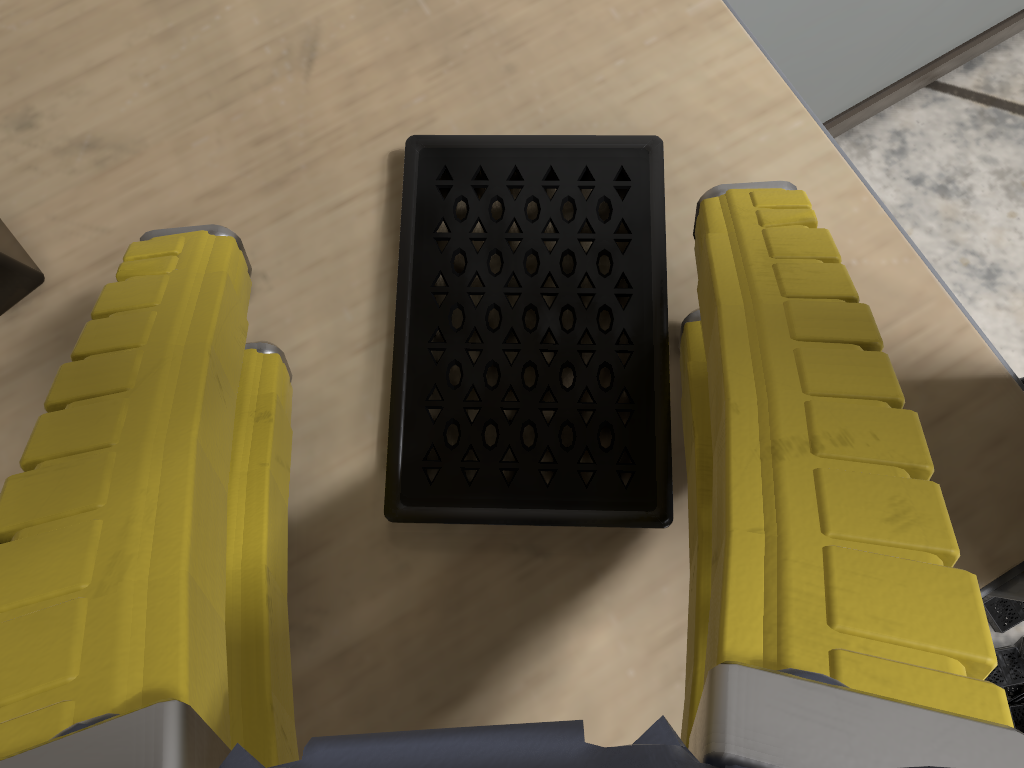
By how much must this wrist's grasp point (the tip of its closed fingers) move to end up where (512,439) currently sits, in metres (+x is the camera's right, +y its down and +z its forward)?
(0.008, 0.031, 0.004)

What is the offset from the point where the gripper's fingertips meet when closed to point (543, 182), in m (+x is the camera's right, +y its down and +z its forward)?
(0.015, -0.031, 0.016)

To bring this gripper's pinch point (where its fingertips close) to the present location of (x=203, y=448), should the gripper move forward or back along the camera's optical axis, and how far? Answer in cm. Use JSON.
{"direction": "back", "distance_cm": 5.5}

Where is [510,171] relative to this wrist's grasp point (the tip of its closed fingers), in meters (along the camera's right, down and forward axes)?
(0.007, -0.034, 0.017)

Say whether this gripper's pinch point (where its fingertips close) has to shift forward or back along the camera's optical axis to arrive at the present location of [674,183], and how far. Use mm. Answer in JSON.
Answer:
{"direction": "forward", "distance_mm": 24}

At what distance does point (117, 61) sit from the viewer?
0.597 ft

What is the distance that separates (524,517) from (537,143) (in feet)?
0.298

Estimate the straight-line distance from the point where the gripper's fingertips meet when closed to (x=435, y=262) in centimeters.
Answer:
2.0

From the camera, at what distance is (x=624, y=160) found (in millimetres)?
163

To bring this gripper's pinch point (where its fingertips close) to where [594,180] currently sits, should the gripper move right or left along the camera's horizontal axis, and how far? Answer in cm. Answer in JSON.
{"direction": "right", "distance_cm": 2.8}

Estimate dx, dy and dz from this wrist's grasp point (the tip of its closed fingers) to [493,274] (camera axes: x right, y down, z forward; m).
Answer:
(0.003, -0.008, 0.013)

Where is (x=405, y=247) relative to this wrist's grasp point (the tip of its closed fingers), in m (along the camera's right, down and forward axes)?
(-0.018, -0.015, 0.014)

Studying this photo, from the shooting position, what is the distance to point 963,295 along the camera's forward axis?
4.675ft

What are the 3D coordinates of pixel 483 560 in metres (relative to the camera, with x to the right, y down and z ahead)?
(-0.007, 0.041, 0.152)

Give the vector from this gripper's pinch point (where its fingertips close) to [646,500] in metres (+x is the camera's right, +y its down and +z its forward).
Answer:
(0.037, 0.044, 0.001)

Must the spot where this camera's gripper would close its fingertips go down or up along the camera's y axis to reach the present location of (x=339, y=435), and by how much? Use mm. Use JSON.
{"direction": "down", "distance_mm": 30}

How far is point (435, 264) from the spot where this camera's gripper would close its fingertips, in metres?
0.020

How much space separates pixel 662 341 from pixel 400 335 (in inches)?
2.40

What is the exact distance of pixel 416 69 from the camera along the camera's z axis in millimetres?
179
